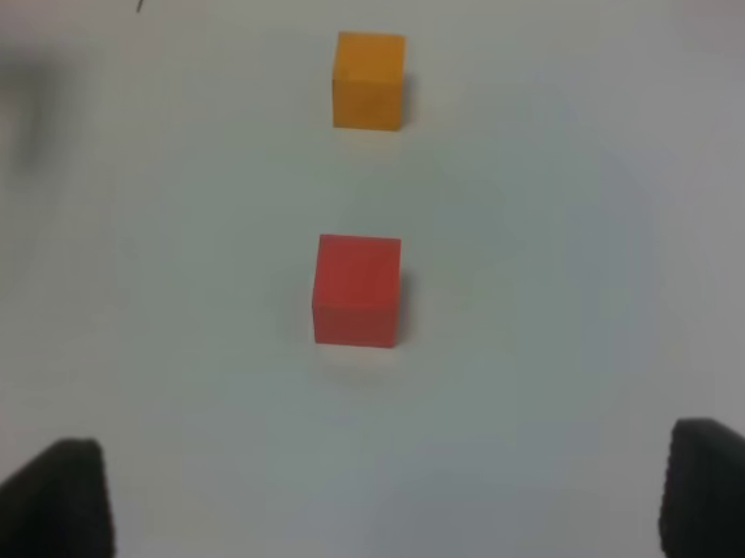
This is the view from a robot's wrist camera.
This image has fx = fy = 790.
The red cube at (356, 274) and the orange block: which is further from the camera? Answer: orange block
Determine whether the red cube at (356, 274) is narrower than 0.71 in. True or false? Answer: False.
Would a 0.9 in slot accommodate the orange block widthwise? True or false? Answer: False.
Please give distance of the red cube at (356, 274) from the orange block at (368, 72). (in inches) Leave out the unit. Answer: 6
